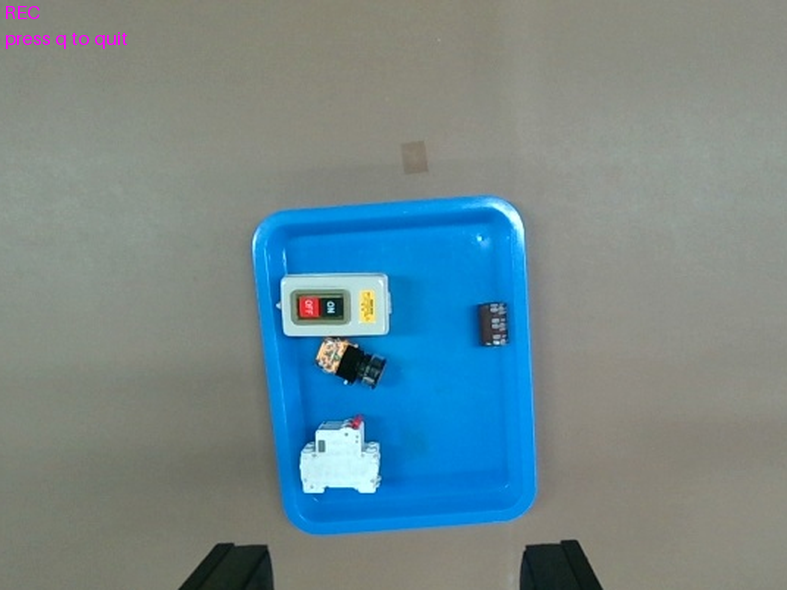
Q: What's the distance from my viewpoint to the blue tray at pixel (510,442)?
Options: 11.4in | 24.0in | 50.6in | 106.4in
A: 24.0in
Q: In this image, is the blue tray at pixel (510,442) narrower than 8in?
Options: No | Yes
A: No
